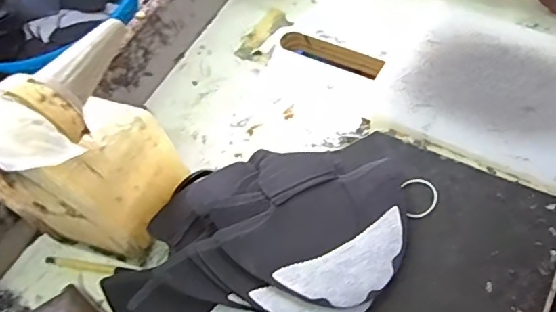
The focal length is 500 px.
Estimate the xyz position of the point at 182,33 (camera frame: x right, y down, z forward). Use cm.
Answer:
(-11.6, -15.6, 69.3)

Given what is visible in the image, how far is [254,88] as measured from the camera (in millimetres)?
655

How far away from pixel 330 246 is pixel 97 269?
254 mm

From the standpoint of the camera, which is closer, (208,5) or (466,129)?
(466,129)

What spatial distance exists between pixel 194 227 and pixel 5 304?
214 mm

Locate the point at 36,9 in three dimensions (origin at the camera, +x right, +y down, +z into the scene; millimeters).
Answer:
(-579, -359, 1418)

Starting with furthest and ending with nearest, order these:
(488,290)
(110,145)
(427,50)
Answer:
(427,50) → (110,145) → (488,290)

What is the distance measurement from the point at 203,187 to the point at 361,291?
7.60 inches

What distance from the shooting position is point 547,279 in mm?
437

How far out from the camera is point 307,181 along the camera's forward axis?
0.526 m

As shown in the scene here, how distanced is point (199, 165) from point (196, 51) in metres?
0.172

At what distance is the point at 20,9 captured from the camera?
1.413 meters

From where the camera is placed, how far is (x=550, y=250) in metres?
0.448

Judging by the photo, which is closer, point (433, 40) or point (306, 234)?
point (306, 234)

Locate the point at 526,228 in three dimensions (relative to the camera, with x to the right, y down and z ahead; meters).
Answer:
(0.250, 0.073, 0.465)

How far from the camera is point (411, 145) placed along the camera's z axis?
0.547 m

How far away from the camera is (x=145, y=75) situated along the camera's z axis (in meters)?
0.667

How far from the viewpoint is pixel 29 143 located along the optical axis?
432 mm

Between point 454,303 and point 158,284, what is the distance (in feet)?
0.902

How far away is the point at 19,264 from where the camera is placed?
0.606 metres

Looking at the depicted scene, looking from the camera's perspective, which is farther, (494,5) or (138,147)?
(494,5)

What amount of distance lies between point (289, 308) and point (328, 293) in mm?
38

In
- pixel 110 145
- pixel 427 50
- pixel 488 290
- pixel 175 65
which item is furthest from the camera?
pixel 175 65
